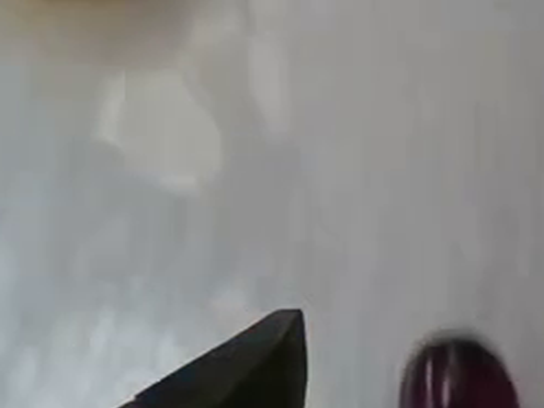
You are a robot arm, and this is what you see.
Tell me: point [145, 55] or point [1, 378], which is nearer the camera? point [1, 378]
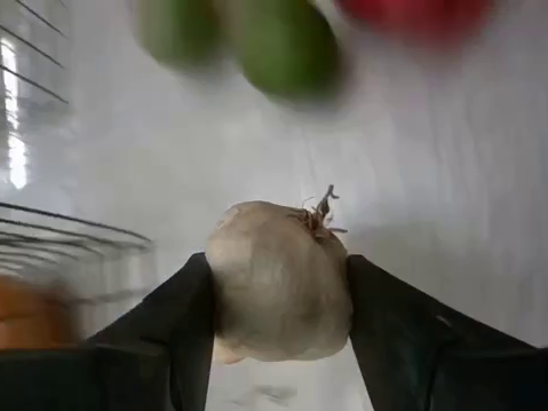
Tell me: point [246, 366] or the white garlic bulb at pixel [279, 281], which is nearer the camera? white garlic bulb at pixel [279, 281]
